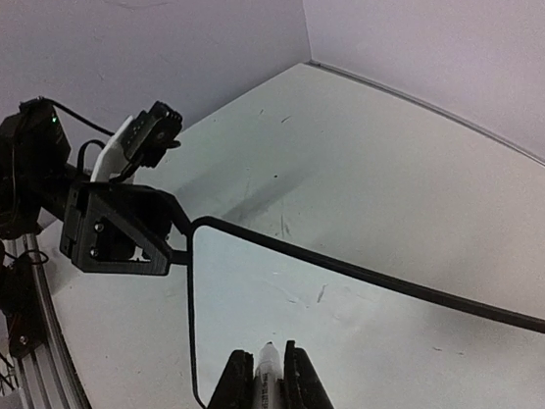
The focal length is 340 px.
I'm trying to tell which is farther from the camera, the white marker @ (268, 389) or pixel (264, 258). pixel (264, 258)
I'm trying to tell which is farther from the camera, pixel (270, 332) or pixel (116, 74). pixel (116, 74)
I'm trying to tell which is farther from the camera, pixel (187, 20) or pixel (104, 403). pixel (187, 20)
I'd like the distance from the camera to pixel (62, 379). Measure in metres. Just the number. 0.340
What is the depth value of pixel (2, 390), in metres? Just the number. 0.331
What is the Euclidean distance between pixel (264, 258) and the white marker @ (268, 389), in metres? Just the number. 0.132
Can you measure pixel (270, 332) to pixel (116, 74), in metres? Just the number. 0.527
